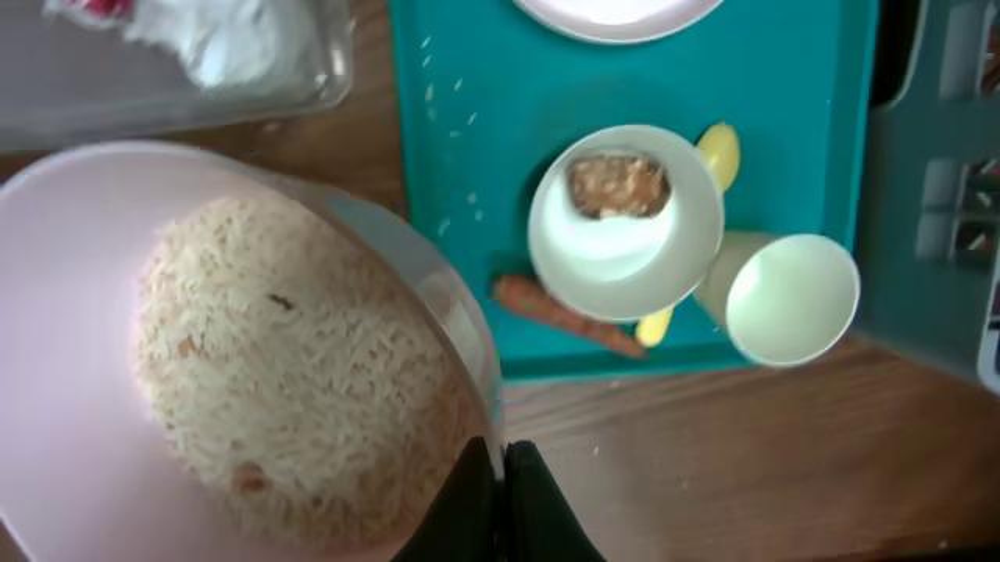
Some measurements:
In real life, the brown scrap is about 67 mm long.
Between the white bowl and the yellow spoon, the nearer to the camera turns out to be the white bowl.
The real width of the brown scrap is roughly 39 mm.
